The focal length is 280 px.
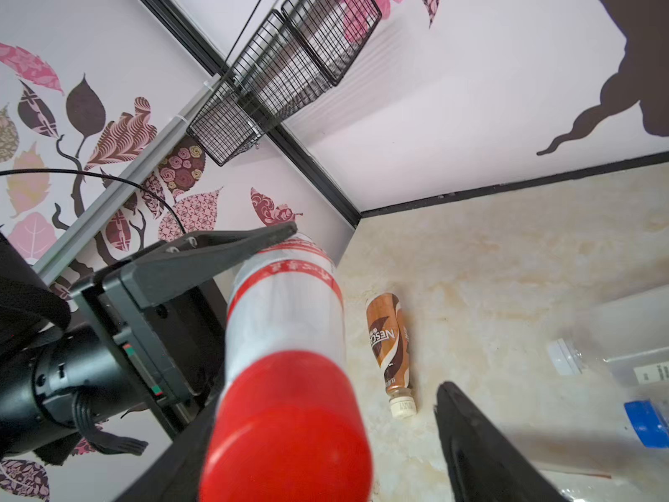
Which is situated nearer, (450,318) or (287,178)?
(450,318)

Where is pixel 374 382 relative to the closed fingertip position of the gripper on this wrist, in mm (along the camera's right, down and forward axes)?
(63, 147, 357)

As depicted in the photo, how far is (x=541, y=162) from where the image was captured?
45.4cm

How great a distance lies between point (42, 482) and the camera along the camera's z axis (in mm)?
437

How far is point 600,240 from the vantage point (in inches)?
13.50

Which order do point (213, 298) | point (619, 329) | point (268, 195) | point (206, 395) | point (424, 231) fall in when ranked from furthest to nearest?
point (268, 195) → point (424, 231) → point (619, 329) → point (213, 298) → point (206, 395)

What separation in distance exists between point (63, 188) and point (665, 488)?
2.539ft

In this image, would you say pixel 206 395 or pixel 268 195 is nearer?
pixel 206 395

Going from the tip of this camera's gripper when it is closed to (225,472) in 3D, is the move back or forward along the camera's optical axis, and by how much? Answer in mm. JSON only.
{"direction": "back", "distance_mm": 43}

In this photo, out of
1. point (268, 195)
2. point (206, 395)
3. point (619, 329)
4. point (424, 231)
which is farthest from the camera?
point (268, 195)

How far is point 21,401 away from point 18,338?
3.1 centimetres

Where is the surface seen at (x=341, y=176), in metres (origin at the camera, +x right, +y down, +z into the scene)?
(0.019, -0.183, 0.725)

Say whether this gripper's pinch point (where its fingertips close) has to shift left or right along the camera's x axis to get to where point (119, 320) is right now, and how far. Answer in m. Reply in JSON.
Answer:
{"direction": "left", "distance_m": 0.104}

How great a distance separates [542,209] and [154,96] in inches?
27.56

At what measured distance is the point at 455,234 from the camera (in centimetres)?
50.7

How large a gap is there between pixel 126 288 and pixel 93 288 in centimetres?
1.7

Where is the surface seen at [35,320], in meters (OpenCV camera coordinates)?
(-0.170, 0.037, 0.162)

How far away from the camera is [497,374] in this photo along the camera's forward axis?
34.0 cm

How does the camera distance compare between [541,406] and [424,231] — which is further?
[424,231]

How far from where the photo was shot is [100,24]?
18.84 inches

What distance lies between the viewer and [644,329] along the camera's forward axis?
0.785ft

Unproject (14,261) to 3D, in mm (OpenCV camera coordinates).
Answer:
(-182, 5, 161)

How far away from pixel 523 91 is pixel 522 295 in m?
0.27

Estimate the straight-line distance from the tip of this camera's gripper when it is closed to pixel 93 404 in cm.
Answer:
14.0

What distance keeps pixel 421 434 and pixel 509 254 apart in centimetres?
26.4

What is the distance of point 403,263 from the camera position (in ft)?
1.83

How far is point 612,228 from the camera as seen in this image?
340 mm
